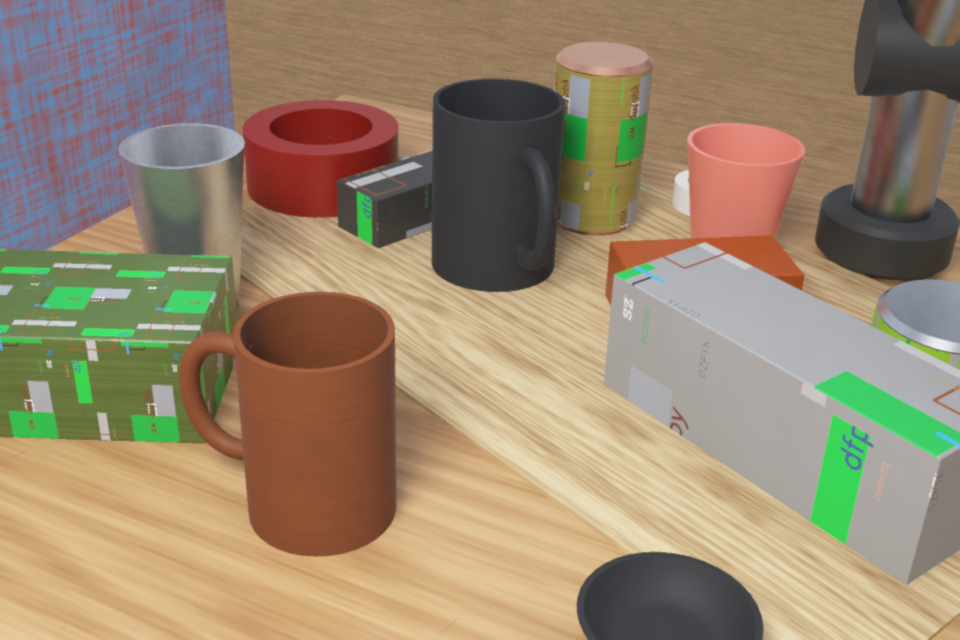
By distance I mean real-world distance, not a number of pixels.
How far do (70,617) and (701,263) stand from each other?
364 millimetres

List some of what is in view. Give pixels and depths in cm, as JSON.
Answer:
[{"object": "mug", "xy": [495, 183], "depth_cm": 72.5}]

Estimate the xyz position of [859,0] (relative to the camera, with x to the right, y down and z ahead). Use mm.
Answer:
(1483, -1248, 4635)

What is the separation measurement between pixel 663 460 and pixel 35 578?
0.306 meters

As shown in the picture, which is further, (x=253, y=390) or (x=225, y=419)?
(x=225, y=419)

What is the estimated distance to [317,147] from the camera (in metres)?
0.840

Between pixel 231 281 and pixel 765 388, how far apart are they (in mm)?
298

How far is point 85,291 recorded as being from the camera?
24.64 inches

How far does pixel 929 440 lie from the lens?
508mm

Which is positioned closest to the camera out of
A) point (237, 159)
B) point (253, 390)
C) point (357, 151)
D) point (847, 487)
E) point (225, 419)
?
point (253, 390)

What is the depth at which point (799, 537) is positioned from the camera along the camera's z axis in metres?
0.560

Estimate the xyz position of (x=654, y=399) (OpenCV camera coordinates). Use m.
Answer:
(0.094, 0.043, 0.637)

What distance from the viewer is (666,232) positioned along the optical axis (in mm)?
847

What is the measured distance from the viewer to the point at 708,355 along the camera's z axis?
1.948ft

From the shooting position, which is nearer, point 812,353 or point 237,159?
point 812,353

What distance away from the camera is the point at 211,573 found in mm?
531

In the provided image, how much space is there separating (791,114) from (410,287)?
293.1 centimetres

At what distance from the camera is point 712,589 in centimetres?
50.9
